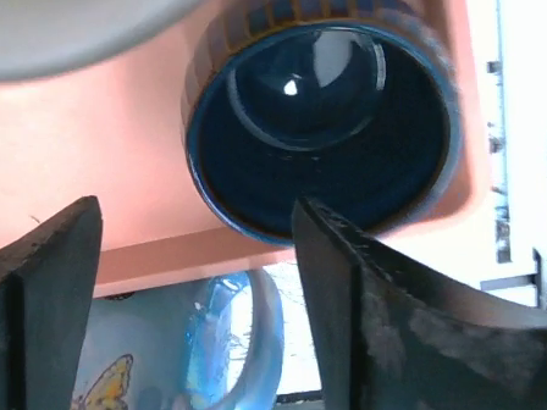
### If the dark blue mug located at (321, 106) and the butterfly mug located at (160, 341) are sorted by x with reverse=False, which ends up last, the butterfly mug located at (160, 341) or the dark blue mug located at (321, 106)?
the dark blue mug

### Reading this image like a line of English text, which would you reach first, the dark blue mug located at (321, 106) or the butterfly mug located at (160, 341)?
the butterfly mug

